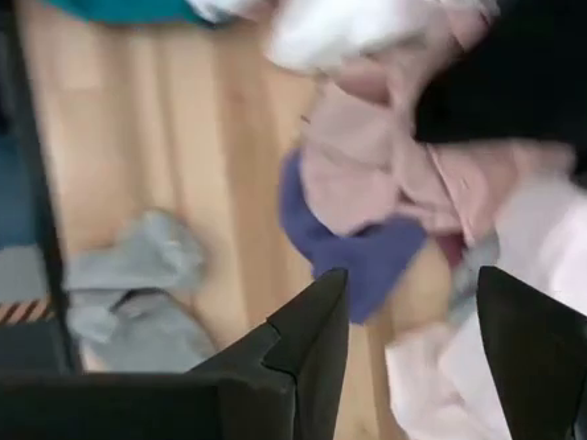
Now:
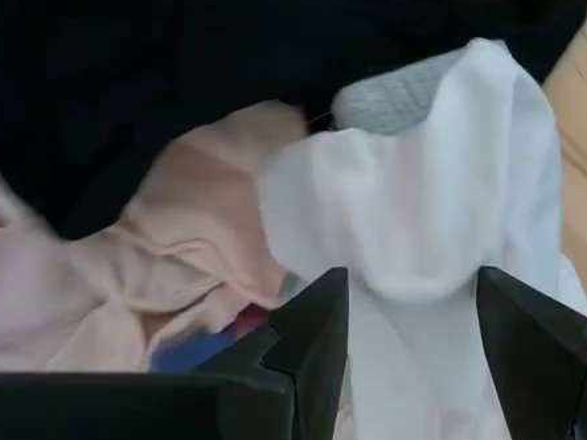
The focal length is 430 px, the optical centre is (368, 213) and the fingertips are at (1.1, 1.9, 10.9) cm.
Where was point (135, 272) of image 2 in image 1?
[416, 169]
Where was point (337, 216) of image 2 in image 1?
[562, 243]
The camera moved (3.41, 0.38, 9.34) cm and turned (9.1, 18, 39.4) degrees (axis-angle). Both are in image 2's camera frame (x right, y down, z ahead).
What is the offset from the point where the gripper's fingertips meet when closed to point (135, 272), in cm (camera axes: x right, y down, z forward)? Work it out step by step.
In image 1: (416, 169)
Lens distortion: small
With the camera's turn undone = (416, 169) rotated by (-9.1, -18, -39.4) degrees = (273, 257)
Parallax in x = 273 - 135 = 138 px
Pixels from centre = 273 - 368 = -95 px
Depth = (focal length * move right - pixels from centre * move ahead) / parallax = (430 * 3.41 - (-95) * 9.34) / 138 = (1466.3 - (-887.3)) / 138 = 2353.6 / 138 = 17.1 cm
Right of the camera = (x - centre x) * depth / focal length = (135 - 368) * 17.1 / 430 = -9.3 cm
Down from the camera = (y - centre y) * depth / focal length = (272 - 213) * 17.1 / 430 = 2.3 cm
Offset = (right, down, depth) - fingertips = (-9.3, 2.3, 17.1) - (1.1, 1.9, 10.9) = (-10.4, 0.4, 6.2) cm
Is that point where the fingertips would close? no
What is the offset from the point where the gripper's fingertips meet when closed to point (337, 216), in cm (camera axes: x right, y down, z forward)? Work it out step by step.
In image 1: (562, 243)
Lens distortion: small
With the camera's turn undone = (562, 243) rotated by (-9.1, -18, -39.4) degrees = (424, 225)
Parallax in x = 424 - 337 = 87 px
Pixels from centre = 424 - 368 = 56 px
Depth = (focal length * move right - pixels from centre * move ahead) / parallax = (430 * 3.41 - 56 * 9.34) / 87 = (1466.3 - 523.04) / 87 = 943.26 / 87 = 10.8 cm
Right of the camera = (x - centre x) * depth / focal length = (337 - 368) * 10.8 / 430 = -0.8 cm
Down from the camera = (y - centre y) * depth / focal length = (216 - 213) * 10.8 / 430 = 0.1 cm
Offset = (right, down, depth) - fingertips = (-0.8, 0.1, 10.8) - (1.1, 1.9, 10.9) = (-1.9, -1.8, -0.1) cm
Is that point where the fingertips would close? maybe
